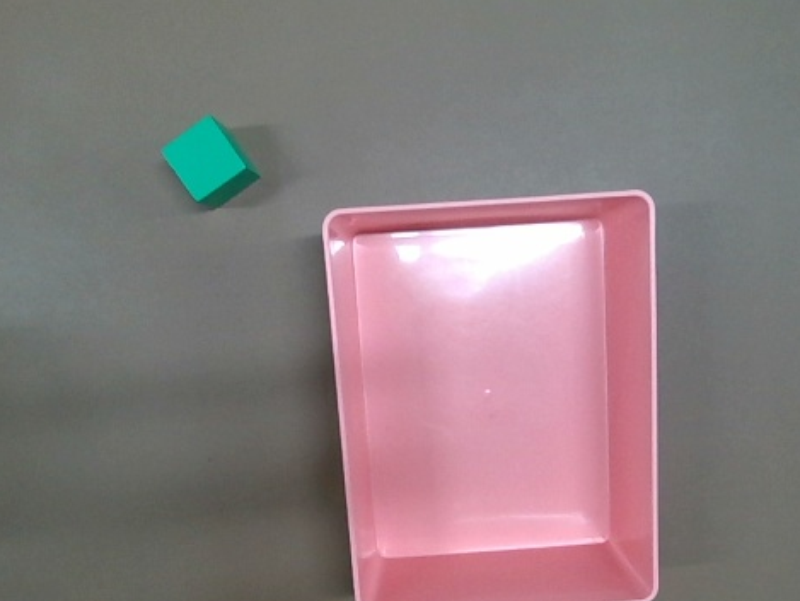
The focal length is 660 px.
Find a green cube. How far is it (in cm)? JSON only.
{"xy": [208, 159], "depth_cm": 51.4}
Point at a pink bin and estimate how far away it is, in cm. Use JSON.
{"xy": [492, 321], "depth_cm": 58.5}
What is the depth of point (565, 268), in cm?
57.8
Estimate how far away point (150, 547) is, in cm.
61.8
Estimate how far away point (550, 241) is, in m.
0.57
